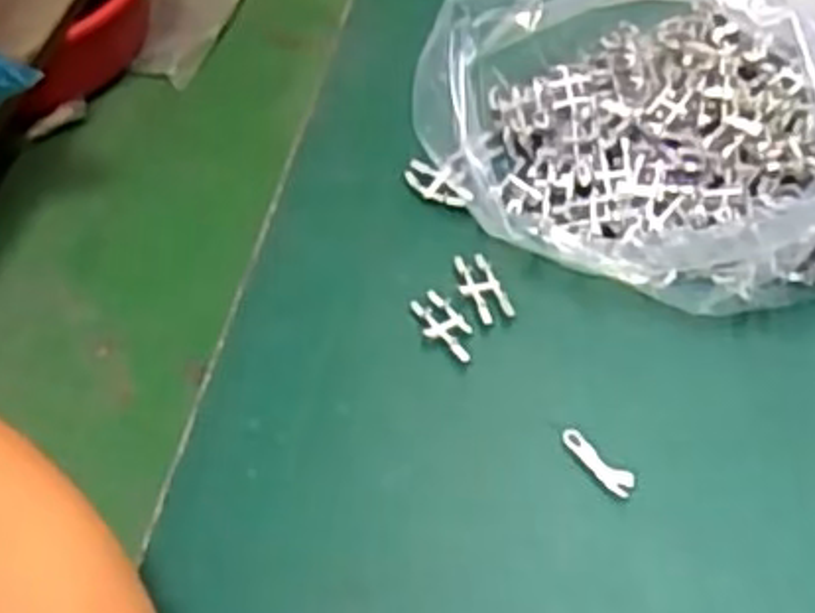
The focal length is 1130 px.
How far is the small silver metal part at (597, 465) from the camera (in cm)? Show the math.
Opposite edges: (561, 436), (633, 493)
Real span ≈ 3.0 cm
Apparent span = √((633 − 561)² + (493 − 436)²) = 92 px
Depth = focal length × real span ÷ apparent span = 1130 × 3.0 ÷ 92 = 36.8 cm
